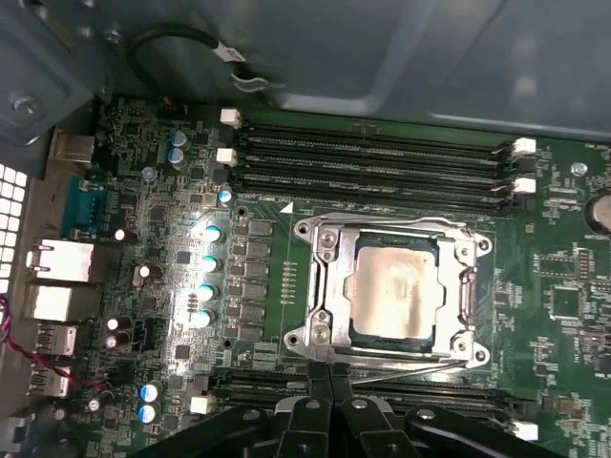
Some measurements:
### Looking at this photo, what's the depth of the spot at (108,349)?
Somewhere near 18.2 centimeters.

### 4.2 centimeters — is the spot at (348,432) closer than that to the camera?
no

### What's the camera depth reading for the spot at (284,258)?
Looks like 19.2 centimeters.

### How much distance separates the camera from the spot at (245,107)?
About 20.1 centimeters.

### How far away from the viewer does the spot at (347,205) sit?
The camera is 19.6 centimeters from the spot at (347,205).

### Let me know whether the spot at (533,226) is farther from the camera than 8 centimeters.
yes

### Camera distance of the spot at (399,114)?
Close to 19.9 centimeters.

